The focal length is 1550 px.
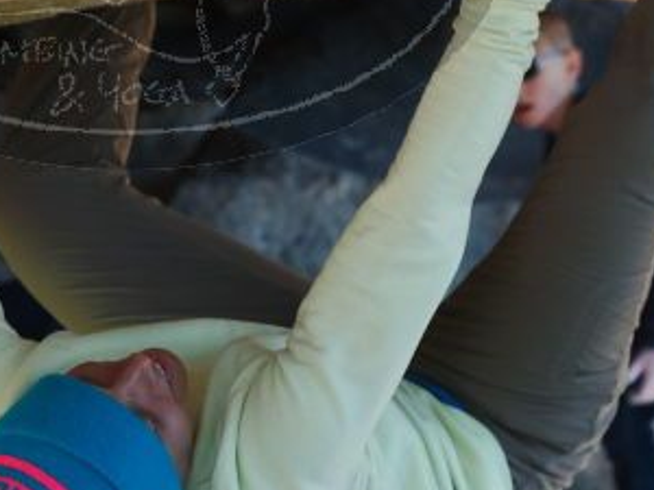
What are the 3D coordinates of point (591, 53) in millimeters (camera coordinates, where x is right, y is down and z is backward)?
(621, -456, -3760)

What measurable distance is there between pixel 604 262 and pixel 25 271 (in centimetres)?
71

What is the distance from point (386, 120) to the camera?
2050 mm

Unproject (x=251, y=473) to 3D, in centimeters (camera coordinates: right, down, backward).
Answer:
(-7, 20, -140)

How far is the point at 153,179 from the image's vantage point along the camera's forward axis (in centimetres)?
323

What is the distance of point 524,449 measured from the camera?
5.89ft

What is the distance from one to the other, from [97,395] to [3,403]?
142mm

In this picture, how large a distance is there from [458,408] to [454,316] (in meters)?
0.14

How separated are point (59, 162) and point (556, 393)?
64 cm

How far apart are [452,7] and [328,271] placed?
1.01ft

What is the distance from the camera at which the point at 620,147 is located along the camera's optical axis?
5.99 feet

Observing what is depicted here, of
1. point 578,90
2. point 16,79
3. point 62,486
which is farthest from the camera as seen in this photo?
point 578,90

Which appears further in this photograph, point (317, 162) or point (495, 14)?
point (317, 162)

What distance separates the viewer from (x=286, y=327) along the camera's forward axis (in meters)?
1.72

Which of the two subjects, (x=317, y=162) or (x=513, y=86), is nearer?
(x=513, y=86)

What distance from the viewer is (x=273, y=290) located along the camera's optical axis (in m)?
1.89

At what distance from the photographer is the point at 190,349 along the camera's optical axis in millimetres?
1544

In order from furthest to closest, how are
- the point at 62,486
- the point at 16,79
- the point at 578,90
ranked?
1. the point at 578,90
2. the point at 16,79
3. the point at 62,486

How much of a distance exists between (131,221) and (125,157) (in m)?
0.09

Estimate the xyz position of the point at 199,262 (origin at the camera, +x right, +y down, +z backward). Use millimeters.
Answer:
(-156, 22, -1905)

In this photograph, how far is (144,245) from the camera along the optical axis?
6.27 ft

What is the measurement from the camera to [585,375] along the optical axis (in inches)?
71.2
